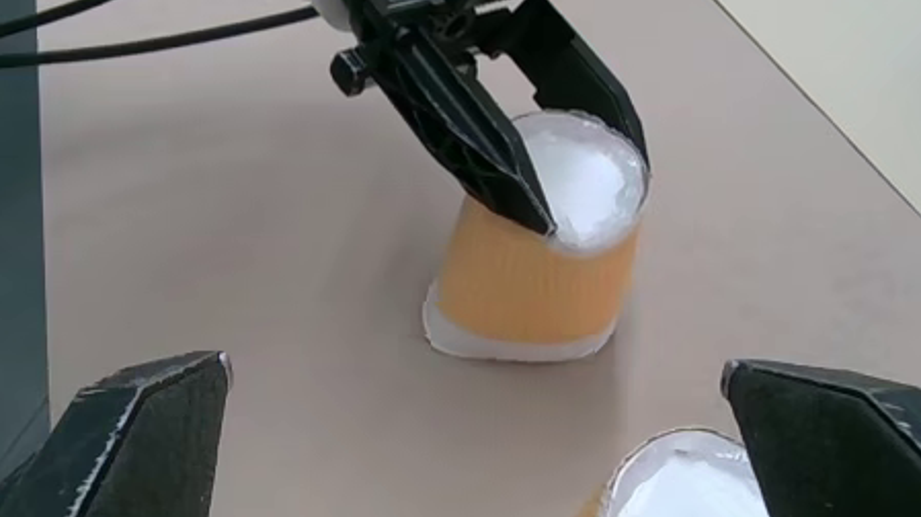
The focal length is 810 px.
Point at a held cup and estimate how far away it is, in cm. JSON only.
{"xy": [544, 263], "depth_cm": 26.5}
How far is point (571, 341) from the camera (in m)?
0.297
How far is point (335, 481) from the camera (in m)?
0.266
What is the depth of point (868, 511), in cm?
7.4
